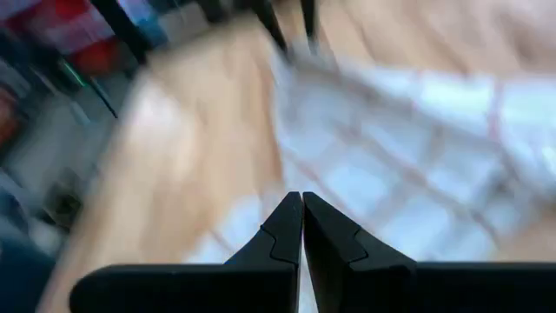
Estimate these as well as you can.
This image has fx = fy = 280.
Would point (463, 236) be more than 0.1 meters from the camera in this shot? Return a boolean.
True
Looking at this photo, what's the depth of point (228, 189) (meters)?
0.333
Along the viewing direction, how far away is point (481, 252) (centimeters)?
20.5
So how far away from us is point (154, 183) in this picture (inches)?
15.3
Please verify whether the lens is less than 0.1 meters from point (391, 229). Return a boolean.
False
